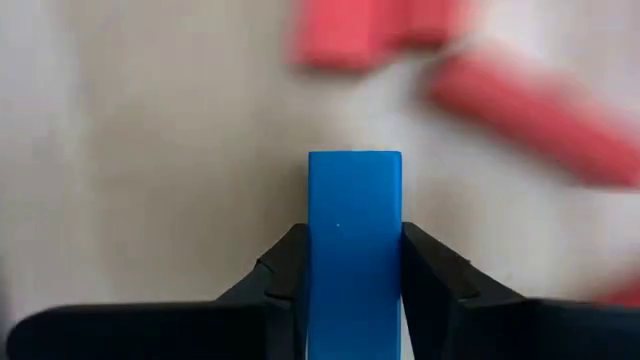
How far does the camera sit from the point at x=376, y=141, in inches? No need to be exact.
The range from the camera to the point at x=376, y=141 is 5 inches.
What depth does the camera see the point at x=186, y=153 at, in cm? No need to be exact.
From the lens, the point at x=186, y=153 is about 12 centimetres away.
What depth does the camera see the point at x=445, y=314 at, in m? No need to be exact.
The depth of the point at x=445, y=314 is 0.07 metres.
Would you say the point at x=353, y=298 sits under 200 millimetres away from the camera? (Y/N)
Y
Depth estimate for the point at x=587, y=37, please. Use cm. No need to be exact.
The distance from the camera to the point at x=587, y=37 is 11 centimetres.
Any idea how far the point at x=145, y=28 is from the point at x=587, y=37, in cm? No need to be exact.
The point at x=145, y=28 and the point at x=587, y=37 are 16 centimetres apart.
